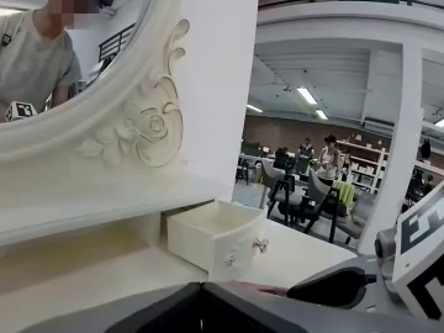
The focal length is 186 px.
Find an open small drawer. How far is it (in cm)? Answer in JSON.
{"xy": [219, 240], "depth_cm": 20.6}
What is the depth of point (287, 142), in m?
4.443
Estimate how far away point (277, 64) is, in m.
2.856
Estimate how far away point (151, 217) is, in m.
0.274
